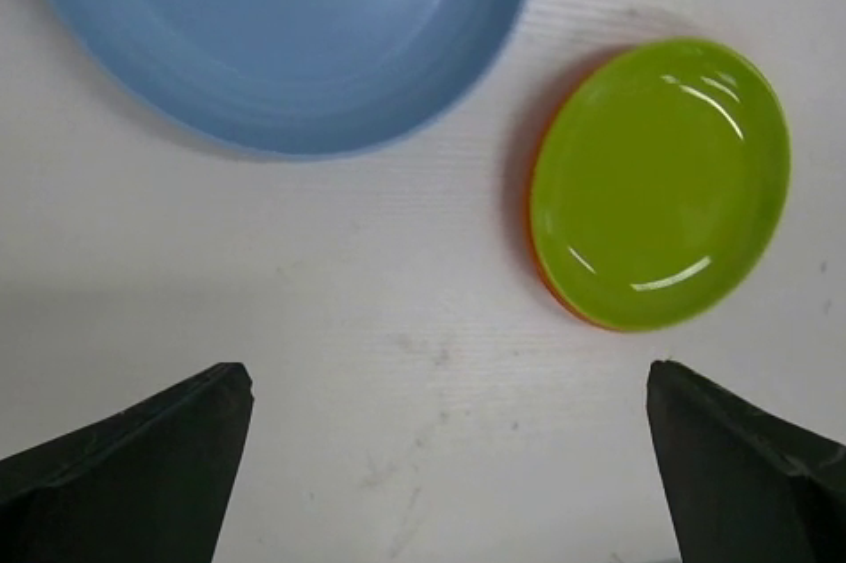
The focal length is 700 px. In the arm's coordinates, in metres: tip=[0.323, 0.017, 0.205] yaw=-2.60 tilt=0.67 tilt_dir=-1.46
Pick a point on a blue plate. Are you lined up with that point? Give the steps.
Blue plate: pixel (301, 11)
Where the gripper would land if it went straight down: (328, 225)
Gap right in the image ~ -0.008 m
Gap up in the image ~ 0.092 m
Image right, in the arm's axes = (cos(yaw), sin(yaw)) = (cos(-2.60), sin(-2.60)) = (-0.857, -0.516)
Image up, in the arm's axes = (-sin(yaw), cos(yaw)) = (0.516, -0.857)
Move = gap right * image right + gap up * image up = -0.008 * (-0.857, -0.516) + 0.092 * (0.516, -0.857) = (0.054, -0.075) m
Goal = tip + move = (0.323, 0.017) + (0.054, -0.075) = (0.377, -0.058) m
Distance to move = sqrt(0.054**2 + (-0.075)**2) = 0.092 m
Lined up (within 0.02 m)? 0.092 >= 0.02, so no
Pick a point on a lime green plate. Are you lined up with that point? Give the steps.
Lime green plate: pixel (662, 174)
Where the gripper would land if it went straight down: (328, 225)
Gap right in the image ~ 0.173 m
Gap up in the image ~ 0.017 m
Image right, in the arm's axes = (cos(yaw), sin(yaw)) = (cos(-2.60), sin(-2.60)) = (-0.857, -0.516)
Image up, in the arm's axes = (-sin(yaw), cos(yaw)) = (0.516, -0.857)
Move = gap right * image right + gap up * image up = 0.173 * (-0.857, -0.516) + 0.017 * (0.516, -0.857) = (-0.139, -0.104) m
Goal = tip + move = (0.323, 0.017) + (-0.139, -0.104) = (0.184, -0.087) m
Distance to move = sqrt((-0.139)**2 + (-0.104)**2) = 0.174 m
Lined up (within 0.02 m)? 0.174 >= 0.02, so no
